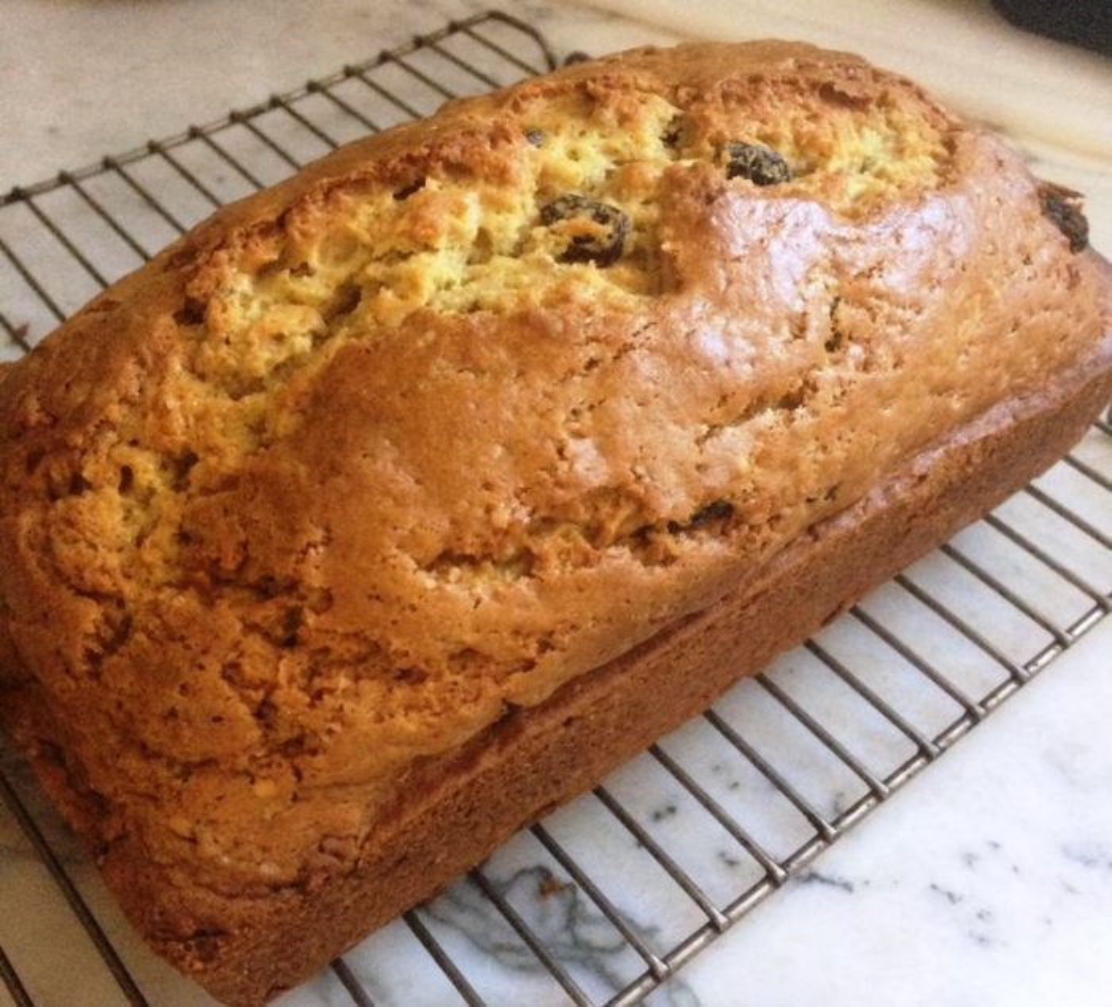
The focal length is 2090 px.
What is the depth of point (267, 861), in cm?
34.8
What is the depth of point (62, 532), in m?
0.358
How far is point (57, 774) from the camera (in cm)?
36.6
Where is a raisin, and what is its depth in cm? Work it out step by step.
Pixel: (590, 242)
Edge pixels: (548, 204), (621, 251)
Size in pixels = √((621 − 548)² + (251 − 204)²) = 87 px
Real size ≈ 1.6 cm
Distance = focal length × real size / size in pixels = 2090 × 1.6 / 87 = 38.4 cm
